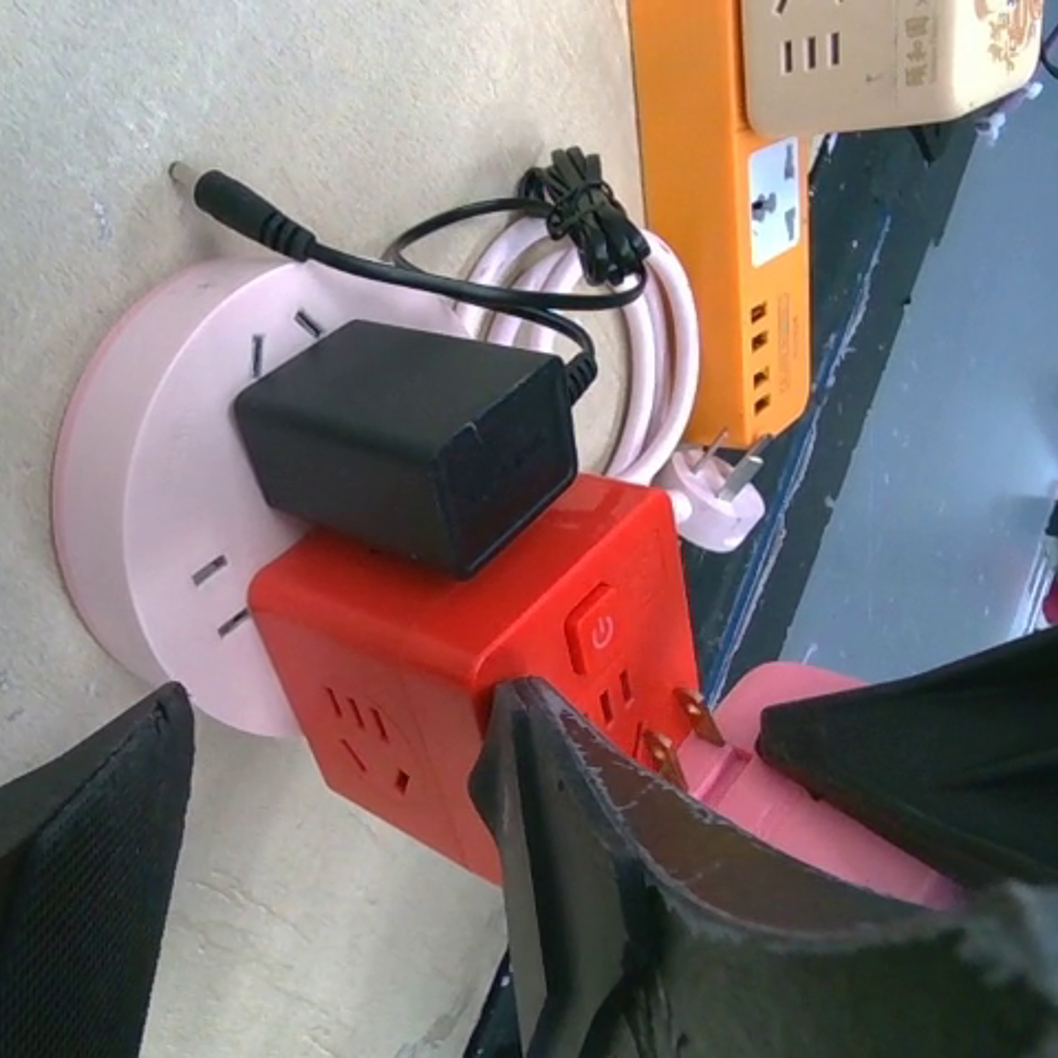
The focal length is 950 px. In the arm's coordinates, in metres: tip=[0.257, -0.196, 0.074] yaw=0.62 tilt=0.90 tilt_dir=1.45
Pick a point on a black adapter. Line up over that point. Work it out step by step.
Black adapter: pixel (406, 428)
Where the gripper would land: (215, 624)
Error right in the picture ~ 0.012 m
Error up in the picture ~ 0.041 m
Picture right, in the arm's axes = (cos(yaw), sin(yaw)) = (cos(0.62), sin(0.62)) = (0.814, 0.581)
Picture up, in the arm's axes = (-sin(yaw), cos(yaw)) = (-0.581, 0.814)
Move = error right * picture right + error up * picture up = 0.012 * (0.814, 0.581) + 0.041 * (-0.581, 0.814) = (-0.014, 0.040) m
Goal = tip + move = (0.257, -0.196) + (-0.014, 0.040) = (0.243, -0.156) m
Distance to move = sqrt((-0.014)**2 + 0.040**2) = 0.042 m
Already lined up (within 0.02 m)? 0.042 >= 0.02, so no
